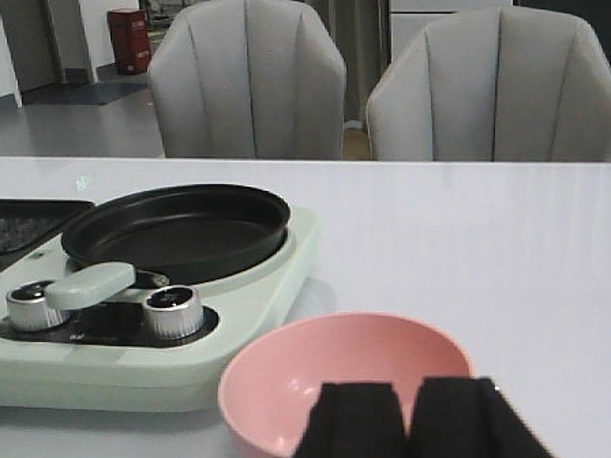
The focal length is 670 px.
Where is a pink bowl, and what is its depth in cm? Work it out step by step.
Location: (273, 379)
Edges: (230, 424), (442, 334)
Size in the image = sqrt((442 - 230)^2 + (424 - 334)^2) = 230 px
True size: about 12.9 cm
Depth = focal length * true size / size in the image = 670 * 12.9 / 230 = 37.6 cm
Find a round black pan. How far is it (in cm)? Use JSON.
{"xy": [194, 235], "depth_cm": 54.3}
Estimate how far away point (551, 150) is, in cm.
128.5
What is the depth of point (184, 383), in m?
0.37
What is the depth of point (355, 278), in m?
0.59
